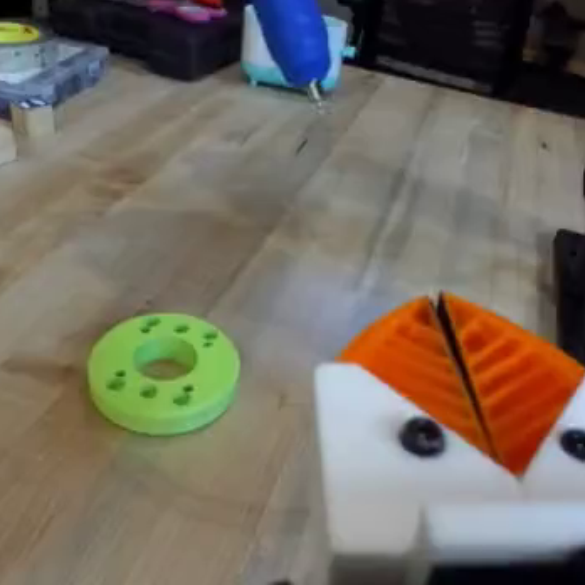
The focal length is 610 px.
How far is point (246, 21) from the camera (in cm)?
79.6
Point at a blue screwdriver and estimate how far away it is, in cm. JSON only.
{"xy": [296, 37], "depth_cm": 41.7}
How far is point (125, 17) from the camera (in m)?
0.808
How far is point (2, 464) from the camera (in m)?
0.316
